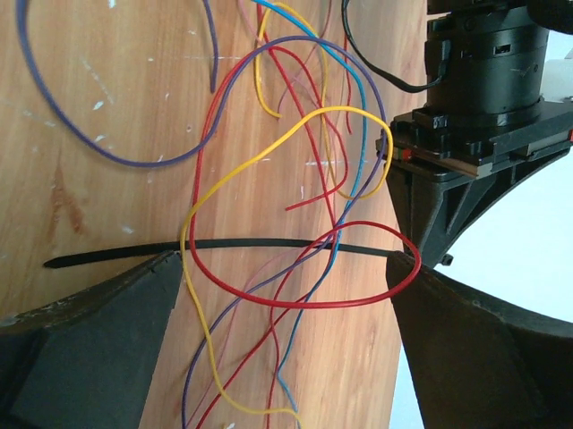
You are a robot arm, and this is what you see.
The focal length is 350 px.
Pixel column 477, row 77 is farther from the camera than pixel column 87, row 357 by 9.3 centimetres.
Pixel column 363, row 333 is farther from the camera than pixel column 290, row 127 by 16.7 centimetres.
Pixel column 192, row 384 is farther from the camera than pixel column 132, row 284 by 7.0 centimetres.
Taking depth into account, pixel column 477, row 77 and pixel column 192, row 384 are 21.3 centimetres apart.
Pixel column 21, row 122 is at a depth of 10.1 centimetres.
